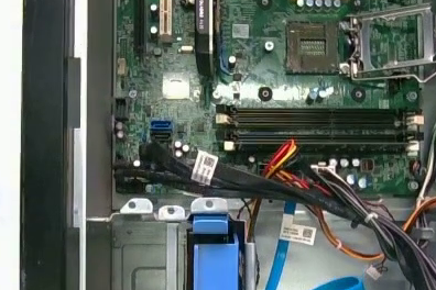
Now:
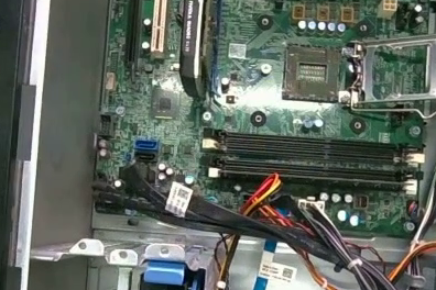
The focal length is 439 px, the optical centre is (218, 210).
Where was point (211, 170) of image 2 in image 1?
[227, 144]
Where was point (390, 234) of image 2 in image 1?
[396, 194]
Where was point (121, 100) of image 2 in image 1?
[133, 84]
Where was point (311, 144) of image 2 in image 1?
[316, 114]
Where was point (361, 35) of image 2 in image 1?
[356, 9]
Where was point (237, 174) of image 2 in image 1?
[251, 145]
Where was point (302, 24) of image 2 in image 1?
[300, 2]
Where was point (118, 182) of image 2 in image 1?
[137, 162]
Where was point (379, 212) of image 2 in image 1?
[384, 174]
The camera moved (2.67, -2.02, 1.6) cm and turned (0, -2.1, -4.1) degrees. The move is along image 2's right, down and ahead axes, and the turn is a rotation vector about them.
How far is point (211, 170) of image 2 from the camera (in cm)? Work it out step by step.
Match in image 1: (227, 144)
Lens distortion: small
Without the rotation = (227, 144) rotated by (0, 2.1, 4.1) degrees = (248, 145)
Shift in x = 248 - 211 = 37 px
Pixels from centre = 248 - 218 = 30 px
Depth = (focal length * move right - pixels from centre * move ahead) / shift = (439 * 2.67 - 30 * 1.6) / 37 = (1172.13 - 48) / 37 = 1124.13 / 37 = 30.4 cm
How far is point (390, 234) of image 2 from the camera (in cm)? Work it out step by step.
Match in image 1: (396, 194)
Lens distortion: small
Without the rotation = (396, 194) rotated by (0, 2.1, 4.1) degrees = (416, 207)
Shift in y = 207 - 234 = -27 px
Pixels from centre = 207 - 210 = -3 px
Depth = (focal length * move down - pixels from centre * move ahead) / shift = (439 * (-2.02) - (-3) * 1.6) / (-27) = (-886.78 - (-4.8)) / (-27) = -881.98 / (-27) = 32.7 cm
